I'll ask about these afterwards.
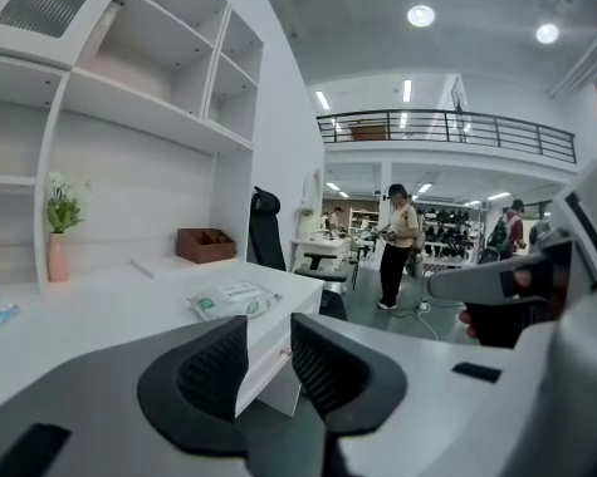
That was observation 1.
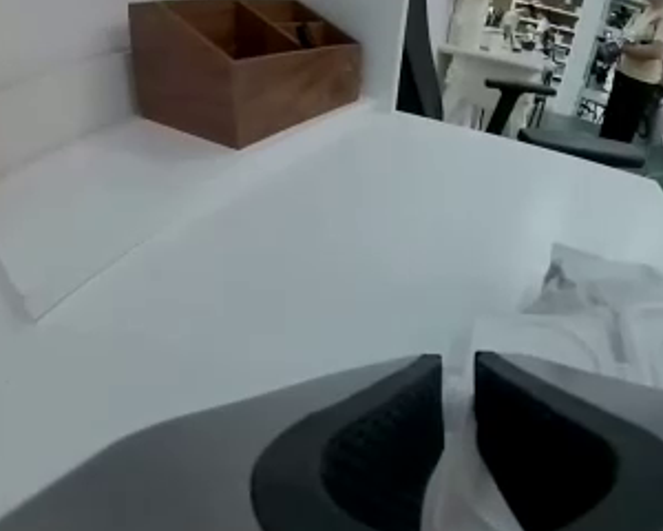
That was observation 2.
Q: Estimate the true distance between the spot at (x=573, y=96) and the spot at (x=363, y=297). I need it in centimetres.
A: 391 cm
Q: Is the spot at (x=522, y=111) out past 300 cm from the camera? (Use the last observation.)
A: nope
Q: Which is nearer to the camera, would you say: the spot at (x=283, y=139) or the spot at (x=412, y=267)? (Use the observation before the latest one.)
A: the spot at (x=283, y=139)
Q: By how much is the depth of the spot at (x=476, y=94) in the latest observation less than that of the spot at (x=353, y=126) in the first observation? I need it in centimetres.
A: 284 cm
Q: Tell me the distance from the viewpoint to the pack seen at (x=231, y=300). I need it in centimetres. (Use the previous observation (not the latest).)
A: 35 cm
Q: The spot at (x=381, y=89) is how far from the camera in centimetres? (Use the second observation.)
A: 39 cm
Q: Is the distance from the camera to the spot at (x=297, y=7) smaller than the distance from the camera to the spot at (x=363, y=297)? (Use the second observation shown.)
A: nope
